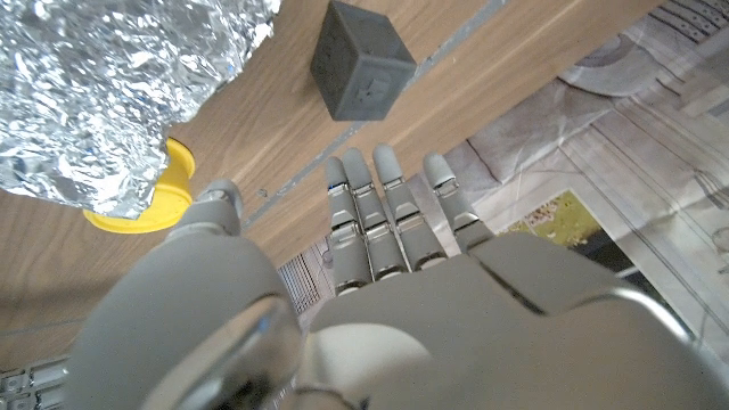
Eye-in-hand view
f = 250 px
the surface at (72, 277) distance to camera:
32.7 cm
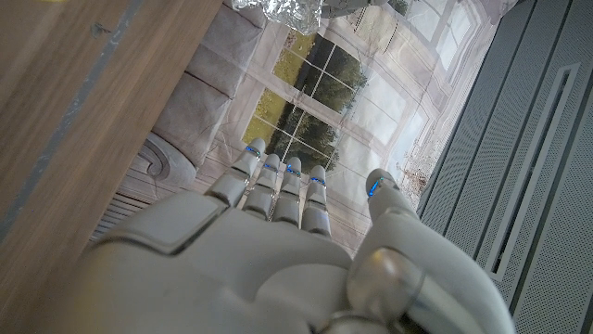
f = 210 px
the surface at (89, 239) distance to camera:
45.0 cm
